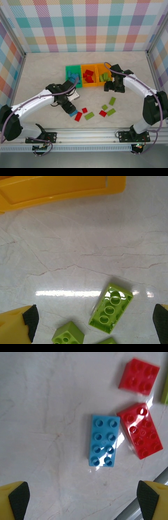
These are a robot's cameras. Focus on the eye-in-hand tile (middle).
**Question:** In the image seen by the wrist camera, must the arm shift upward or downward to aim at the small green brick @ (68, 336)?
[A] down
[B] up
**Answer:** A

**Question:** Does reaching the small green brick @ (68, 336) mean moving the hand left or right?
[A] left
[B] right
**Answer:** A

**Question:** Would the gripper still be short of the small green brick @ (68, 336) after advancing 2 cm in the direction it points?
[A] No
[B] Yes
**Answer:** B

